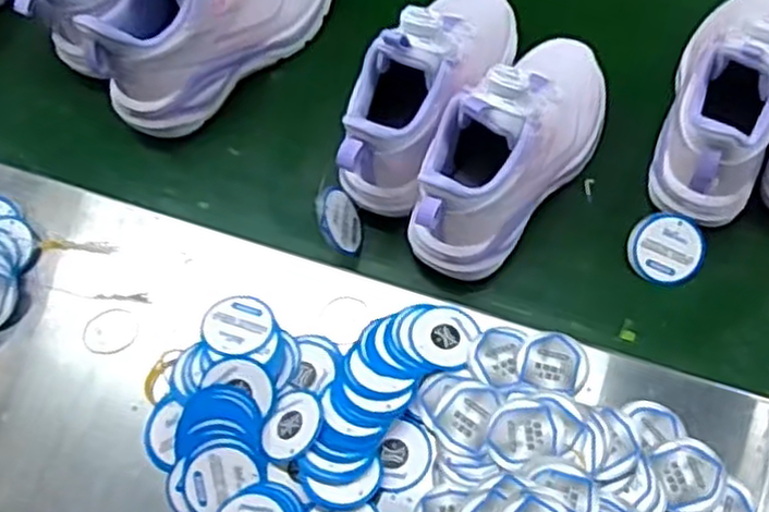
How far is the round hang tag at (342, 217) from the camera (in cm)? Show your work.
Opposite edges: (327, 186), (351, 257)
True size ≈ 5.4 cm
Apparent size = √((351 − 327)² + (257 − 186)²) = 75 px
Focal length ≈ 790 px
Distance = focal length × true size ÷ apparent size = 790 × 5.4 ÷ 75 = 56.9 cm
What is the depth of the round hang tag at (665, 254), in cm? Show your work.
Opposite edges: (625, 249), (705, 249)
True size ≈ 5.7 cm
Apparent size = 705 − 625 = 80 px
Distance = focal length × true size ÷ apparent size = 790 × 5.7 ÷ 80 = 56.3 cm
